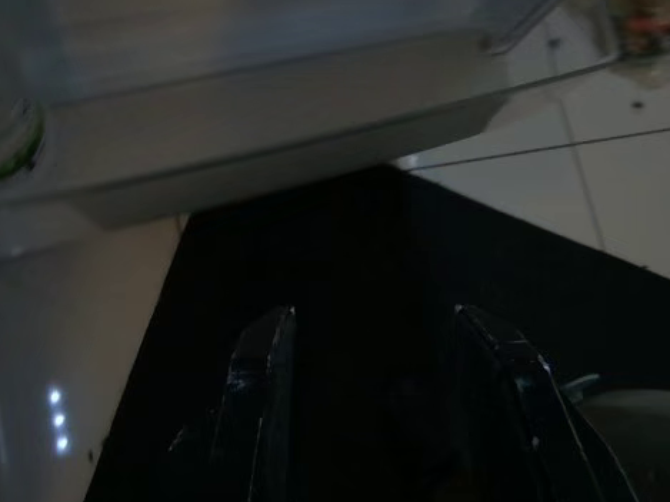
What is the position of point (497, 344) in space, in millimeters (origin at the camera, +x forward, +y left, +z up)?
(87, -25, -14)

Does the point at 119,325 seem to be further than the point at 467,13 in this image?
Yes

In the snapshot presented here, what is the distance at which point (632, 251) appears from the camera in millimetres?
859

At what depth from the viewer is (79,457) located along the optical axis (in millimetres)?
606

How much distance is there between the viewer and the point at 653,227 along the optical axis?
87.8 centimetres

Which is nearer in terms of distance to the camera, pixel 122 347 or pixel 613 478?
pixel 613 478

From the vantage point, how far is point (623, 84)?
911 mm

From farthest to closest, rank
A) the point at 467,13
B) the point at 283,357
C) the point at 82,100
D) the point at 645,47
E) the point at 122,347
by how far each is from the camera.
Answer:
1. the point at 645,47
2. the point at 122,347
3. the point at 467,13
4. the point at 82,100
5. the point at 283,357

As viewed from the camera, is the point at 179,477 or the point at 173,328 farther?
the point at 173,328

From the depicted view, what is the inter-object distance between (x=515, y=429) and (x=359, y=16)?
0.39 metres

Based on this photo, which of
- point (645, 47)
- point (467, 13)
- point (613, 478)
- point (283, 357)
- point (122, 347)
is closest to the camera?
point (613, 478)

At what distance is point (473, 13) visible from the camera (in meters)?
0.45

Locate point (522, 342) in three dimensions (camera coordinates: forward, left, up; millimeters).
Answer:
(88, -29, -14)

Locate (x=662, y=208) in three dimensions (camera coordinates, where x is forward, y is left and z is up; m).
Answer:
(0.889, -0.511, 0.066)

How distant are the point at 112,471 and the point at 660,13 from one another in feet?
3.27

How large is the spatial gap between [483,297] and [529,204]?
0.528ft

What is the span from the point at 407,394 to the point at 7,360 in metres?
0.46

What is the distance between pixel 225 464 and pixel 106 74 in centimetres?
33.8

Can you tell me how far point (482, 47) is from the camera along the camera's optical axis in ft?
1.48

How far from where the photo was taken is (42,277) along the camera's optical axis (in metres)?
0.63

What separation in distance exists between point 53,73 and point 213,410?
0.32 meters

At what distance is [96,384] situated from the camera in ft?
2.05

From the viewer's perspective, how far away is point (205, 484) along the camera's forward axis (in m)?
0.07
